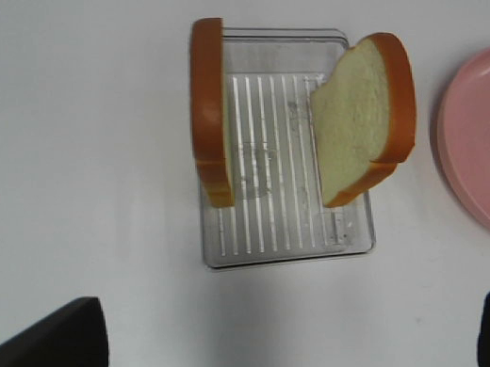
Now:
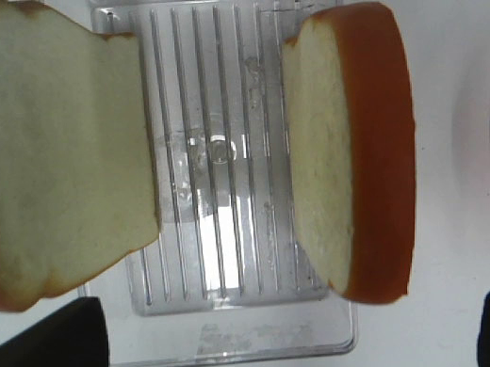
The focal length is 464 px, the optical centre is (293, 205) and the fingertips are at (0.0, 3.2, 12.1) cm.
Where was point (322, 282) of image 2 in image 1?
[341, 240]
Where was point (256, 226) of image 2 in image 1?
[296, 201]
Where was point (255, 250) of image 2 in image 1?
[296, 218]
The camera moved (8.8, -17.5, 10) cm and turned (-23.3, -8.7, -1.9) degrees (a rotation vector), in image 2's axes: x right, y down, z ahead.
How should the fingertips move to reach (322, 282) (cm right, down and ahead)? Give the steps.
Same point in image 1: (341, 240)
Lens distortion: small
Corrected for the turn = (341, 240) rotated by (23.3, 8.7, 1.9) degrees = (422, 46)
Shift in y = 46 − 282 = -236 px
Pixels from centre = 46 − 205 = -159 px
Depth = (focal length × move down − pixels from centre × move ahead) ÷ shift = (464 × (-17.5) − (-159) × 10) ÷ (-236) = (-8120 − (-1590)) ÷ (-236) = -6530 ÷ (-236) = 27.7 cm
Right of the camera = (x − centre x) × depth ÷ focal length = (322 − 293) × 27.7 ÷ 464 = 1.7 cm
Down from the camera = (y − centre y) × depth ÷ focal length = (282 − 205) × 27.7 ÷ 464 = 4.6 cm
Offset = (right, down, depth) − fingertips = (1.7, 4.6, 27.7) − (0.0, 3.2, 12.1) = (1.7, 1.4, 15.6) cm
Between the fingers? no
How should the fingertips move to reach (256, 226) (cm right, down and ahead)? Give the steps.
Same point in image 1: (296, 201)
Lens distortion: small
Corrected for the turn = (296, 201) rotated by (23.3, 8.7, 1.9) degrees = (375, 0)
Shift in y = 0 − 226 = -226 px
Pixels from centre = 0 − 205 = -205 px
Depth = (focal length × move down − pixels from centre × move ahead) ÷ shift = (464 × (-17.5) − (-205) × 10) ÷ (-226) = (-8120 − (-2050)) ÷ (-226) = -6070 ÷ (-226) = 26.9 cm
Right of the camera = (x − centre x) × depth ÷ focal length = (256 − 293) × 26.9 ÷ 464 = -2.1 cm
Down from the camera = (y − centre y) × depth ÷ focal length = (226 − 205) × 26.9 ÷ 464 = 1.2 cm
Offset = (right, down, depth) − fingertips = (-2.1, 1.2, 26.9) − (0.0, 3.2, 12.1) = (-2.1, -2.0, 14.8) cm
Between the fingers? no
